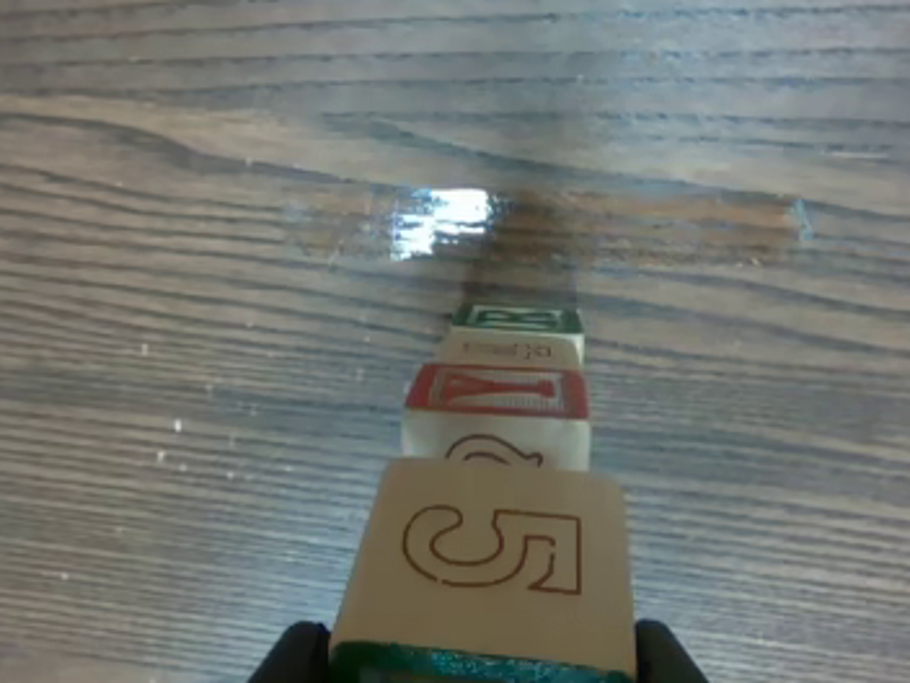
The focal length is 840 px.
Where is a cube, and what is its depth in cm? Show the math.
Location: (484, 637)
Opposite edges: (332, 639), (633, 662)
Size in pixels = sqrt((633 - 332)^2 + (662 - 639)^2) = 302 px
Physical size ≈ 2.9 cm
Distance = focal length * physical size / size in pixels = 840 * 2.9 / 302 = 8.1 cm
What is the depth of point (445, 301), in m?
0.217
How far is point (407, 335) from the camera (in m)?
0.220
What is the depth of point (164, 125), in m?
0.211
